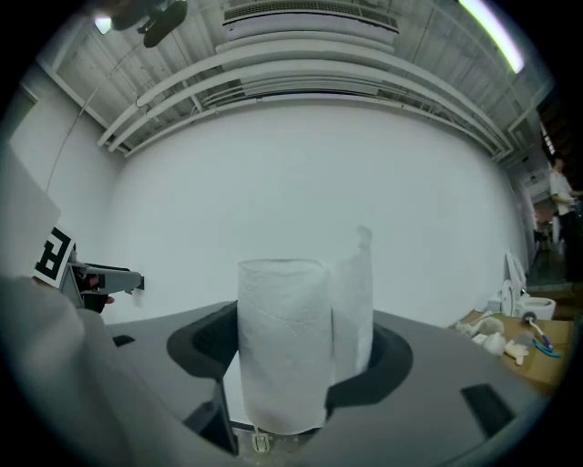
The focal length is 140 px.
Seen from the camera, pixel (332, 169) lies at a depth of 29.1 inches.
From the lens, pixel (263, 142) is about 32.1 inches away.
The distance from the camera to pixel (260, 179) comes out to 29.5 inches.
